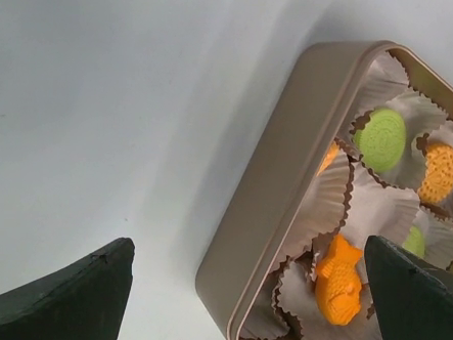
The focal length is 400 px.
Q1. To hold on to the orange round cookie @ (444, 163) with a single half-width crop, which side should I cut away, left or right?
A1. left

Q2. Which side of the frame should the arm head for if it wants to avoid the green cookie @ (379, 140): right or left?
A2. left

